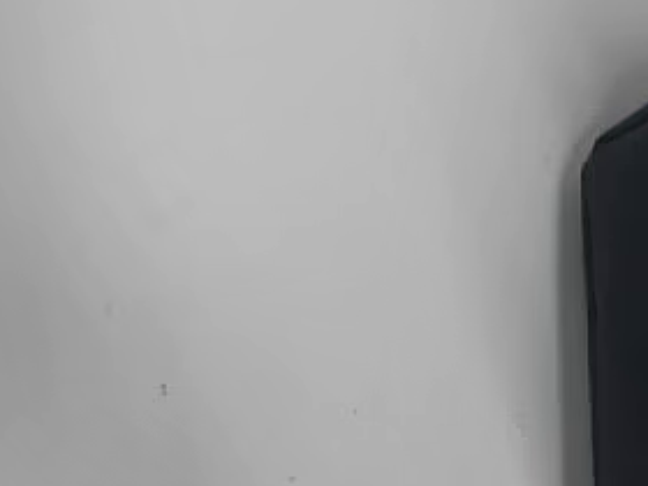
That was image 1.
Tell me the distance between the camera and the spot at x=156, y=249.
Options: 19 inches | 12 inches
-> 19 inches
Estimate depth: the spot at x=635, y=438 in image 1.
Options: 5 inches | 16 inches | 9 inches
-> 16 inches
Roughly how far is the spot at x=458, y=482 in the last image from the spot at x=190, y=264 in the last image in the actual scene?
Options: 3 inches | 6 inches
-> 6 inches
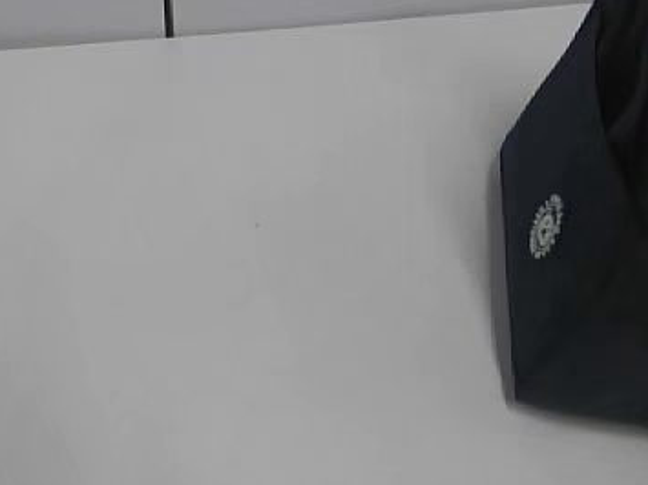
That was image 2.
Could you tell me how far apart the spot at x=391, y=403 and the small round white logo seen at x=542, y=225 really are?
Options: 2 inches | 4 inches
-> 4 inches
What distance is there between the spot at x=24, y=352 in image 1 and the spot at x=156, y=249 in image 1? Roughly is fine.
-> 3 inches
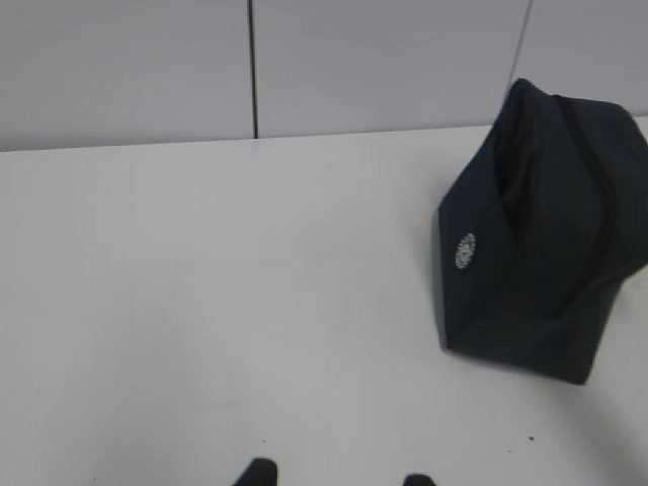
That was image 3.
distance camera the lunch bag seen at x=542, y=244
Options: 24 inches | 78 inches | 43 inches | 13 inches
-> 13 inches
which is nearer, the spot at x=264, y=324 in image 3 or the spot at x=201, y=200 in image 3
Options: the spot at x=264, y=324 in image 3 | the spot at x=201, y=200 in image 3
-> the spot at x=264, y=324 in image 3
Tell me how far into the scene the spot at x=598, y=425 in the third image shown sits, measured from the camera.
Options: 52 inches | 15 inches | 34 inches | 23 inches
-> 15 inches
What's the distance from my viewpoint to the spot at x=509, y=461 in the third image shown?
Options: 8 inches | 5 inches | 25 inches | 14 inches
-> 14 inches
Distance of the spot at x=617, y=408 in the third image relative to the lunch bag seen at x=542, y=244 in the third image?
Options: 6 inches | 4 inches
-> 6 inches
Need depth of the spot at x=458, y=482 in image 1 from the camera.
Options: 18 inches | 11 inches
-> 18 inches
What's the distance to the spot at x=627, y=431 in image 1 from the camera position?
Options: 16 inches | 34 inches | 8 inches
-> 16 inches
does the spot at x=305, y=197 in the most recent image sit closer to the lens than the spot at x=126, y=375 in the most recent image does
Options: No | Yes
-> No
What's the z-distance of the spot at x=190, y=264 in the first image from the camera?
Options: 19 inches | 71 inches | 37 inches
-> 19 inches
